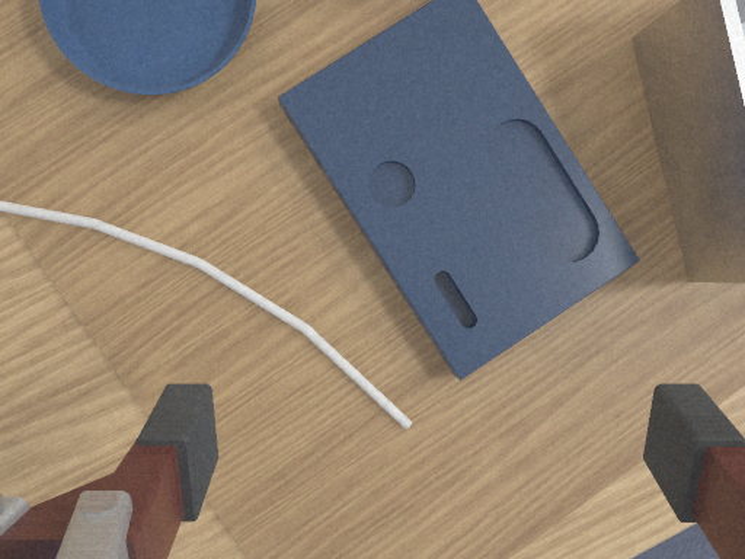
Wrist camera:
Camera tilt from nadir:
4°
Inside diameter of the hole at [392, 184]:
1.9 cm
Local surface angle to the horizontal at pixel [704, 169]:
90°
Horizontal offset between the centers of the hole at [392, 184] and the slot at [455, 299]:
5.4 cm
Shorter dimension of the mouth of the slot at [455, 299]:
0.7 cm
